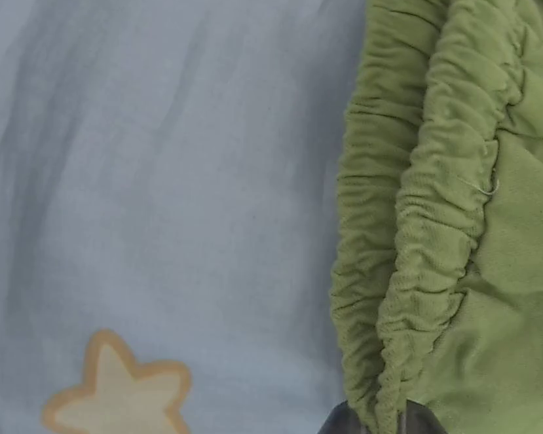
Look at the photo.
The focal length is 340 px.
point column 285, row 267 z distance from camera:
3.6 inches
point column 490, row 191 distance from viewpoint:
3.1 inches
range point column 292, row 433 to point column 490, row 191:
3.6 inches
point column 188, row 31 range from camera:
3.1 inches
